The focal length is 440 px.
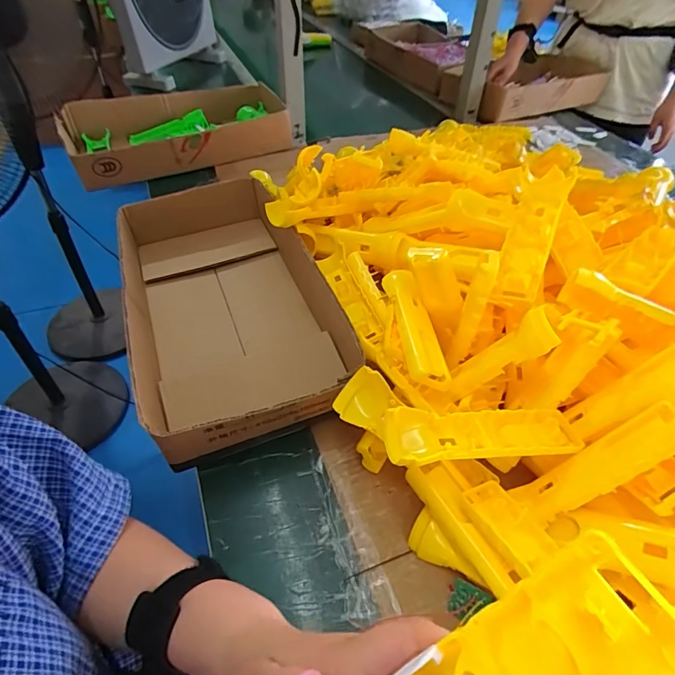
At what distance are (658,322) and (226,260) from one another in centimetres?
52.7

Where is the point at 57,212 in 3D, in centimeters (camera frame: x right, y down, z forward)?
(-77.5, -34.7, 121.9)

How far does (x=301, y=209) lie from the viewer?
57.3 centimetres

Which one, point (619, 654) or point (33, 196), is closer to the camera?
point (619, 654)

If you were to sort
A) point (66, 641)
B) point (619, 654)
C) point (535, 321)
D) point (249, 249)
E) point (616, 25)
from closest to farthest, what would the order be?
point (619, 654) < point (66, 641) < point (535, 321) < point (249, 249) < point (616, 25)

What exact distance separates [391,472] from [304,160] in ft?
1.522

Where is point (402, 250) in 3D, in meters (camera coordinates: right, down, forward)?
(0.084, -0.112, 0.571)

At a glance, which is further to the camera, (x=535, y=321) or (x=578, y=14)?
(x=578, y=14)

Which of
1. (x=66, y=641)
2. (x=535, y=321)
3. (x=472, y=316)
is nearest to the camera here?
(x=66, y=641)

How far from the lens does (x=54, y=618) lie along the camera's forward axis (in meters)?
0.250

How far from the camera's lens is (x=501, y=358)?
1.300ft

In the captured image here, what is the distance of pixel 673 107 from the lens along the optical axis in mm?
1198

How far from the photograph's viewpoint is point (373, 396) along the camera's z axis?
16.44 inches

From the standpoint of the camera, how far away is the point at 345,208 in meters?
0.626

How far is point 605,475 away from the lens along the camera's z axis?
1.117 feet

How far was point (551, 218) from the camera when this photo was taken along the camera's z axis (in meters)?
0.434

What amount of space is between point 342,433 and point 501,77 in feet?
3.956

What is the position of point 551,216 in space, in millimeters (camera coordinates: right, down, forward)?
(212, -119, 435)

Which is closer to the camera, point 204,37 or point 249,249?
point 249,249

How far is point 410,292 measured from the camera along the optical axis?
48.7 cm

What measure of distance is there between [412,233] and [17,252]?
1.319 meters

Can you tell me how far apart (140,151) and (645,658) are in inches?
35.43

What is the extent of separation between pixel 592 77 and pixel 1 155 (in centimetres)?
154.4
